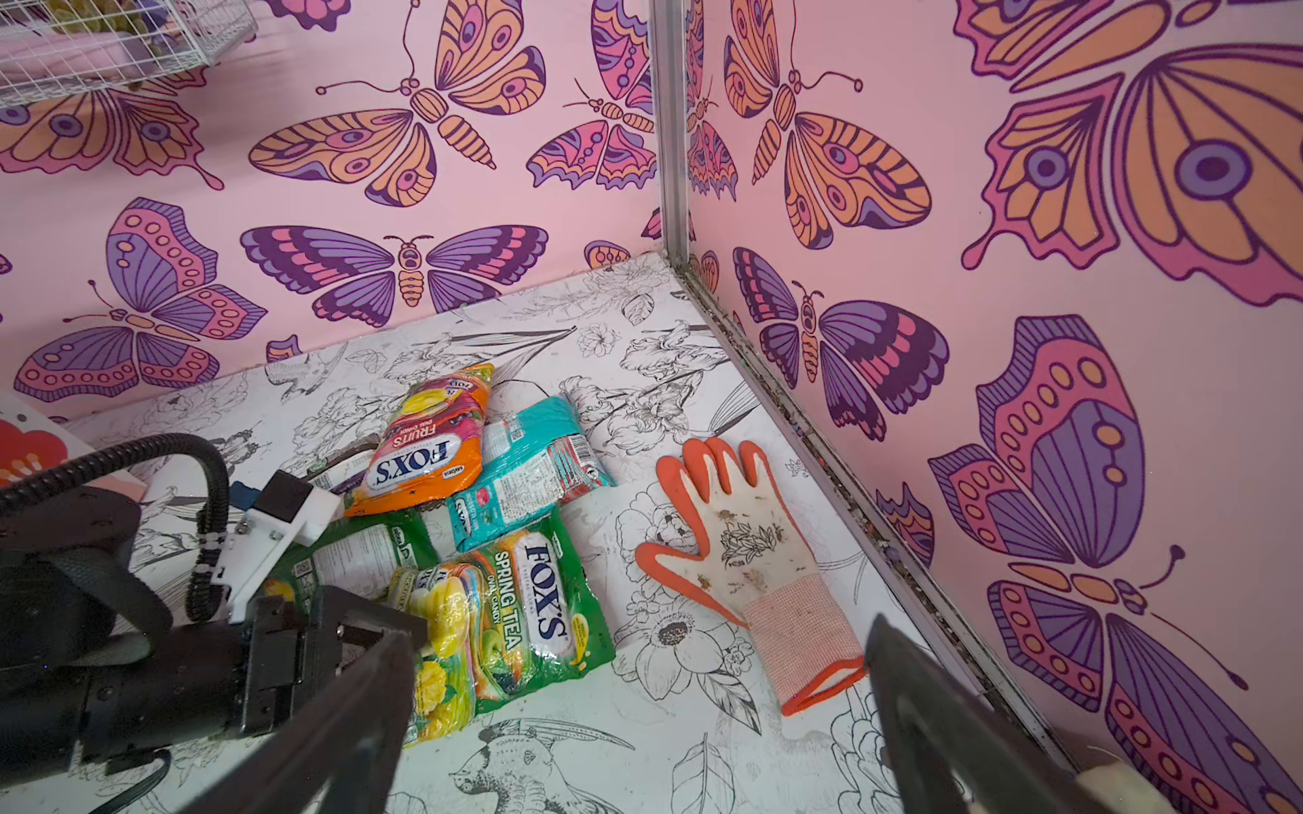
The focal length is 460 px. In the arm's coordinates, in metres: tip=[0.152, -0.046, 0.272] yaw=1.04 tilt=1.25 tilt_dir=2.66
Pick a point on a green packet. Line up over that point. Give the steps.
Green packet: at (509, 606)
Spot straight below the gripper: (696, 807)
Offset right in the image ≈ -0.129 m
Offset up in the image ≈ 0.107 m
Image right, in the arm's axes = (cos(yaw), sin(yaw)) = (cos(1.04), sin(1.04)) = (0.506, 0.862)
Image up, in the arm's axes = (-sin(yaw), cos(yaw)) = (-0.862, 0.506)
Move = offset right × image right + offset up × image up = -0.129 × (0.506, 0.862) + 0.107 × (-0.862, 0.506) = (-0.158, -0.057) m
New position = tip + move = (0.152, -0.046) + (-0.158, -0.057) = (-0.006, -0.103) m
Distance to move = √((-0.158)² + (-0.057)²) = 0.168 m
Lined up already (within 0.02 m)? 0.168 ≥ 0.02, so no
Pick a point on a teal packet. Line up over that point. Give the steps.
Teal packet: at (540, 462)
Spot straight below the gripper: (696, 807)
Offset right in the image ≈ -0.125 m
Offset up in the image ≈ 0.236 m
Image right, in the arm's axes = (cos(yaw), sin(yaw)) = (cos(1.04), sin(1.04)) = (0.506, 0.862)
Image up, in the arm's axes = (-sin(yaw), cos(yaw)) = (-0.862, 0.506)
Move = offset right × image right + offset up × image up = -0.125 × (0.506, 0.862) + 0.236 × (-0.862, 0.506) = (-0.267, 0.012) m
New position = tip + move = (0.152, -0.046) + (-0.267, 0.012) = (-0.115, -0.034) m
Distance to move = √((-0.267)² + 0.012²) = 0.267 m
Lined up already (within 0.02 m)? 0.267 ≥ 0.02, so no
